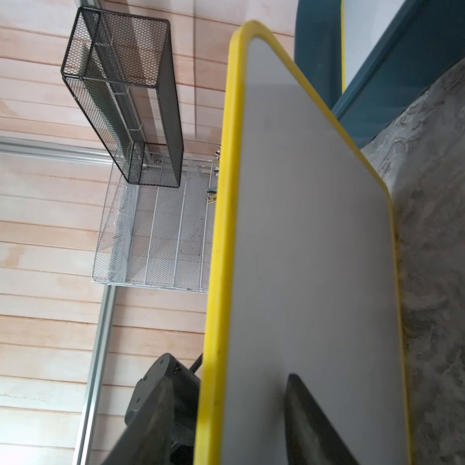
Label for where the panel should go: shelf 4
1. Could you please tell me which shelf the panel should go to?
Shelf 4.
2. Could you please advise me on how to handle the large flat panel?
Grip it gently but firmly by its edge and keep it steady so the flat face isn't scratched.
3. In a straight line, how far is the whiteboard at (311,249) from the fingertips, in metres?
About 0.065 m
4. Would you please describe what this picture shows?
A gripper's dark fingers are at the bottom edge beside a pale panel with a bright border, with mesh storage on a plank-patterned wall and a marbled grey surface nearby.
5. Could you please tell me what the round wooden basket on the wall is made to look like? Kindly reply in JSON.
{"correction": "The basket on the wall is not round or wooden; it is a boxy, dark mesh basket."}
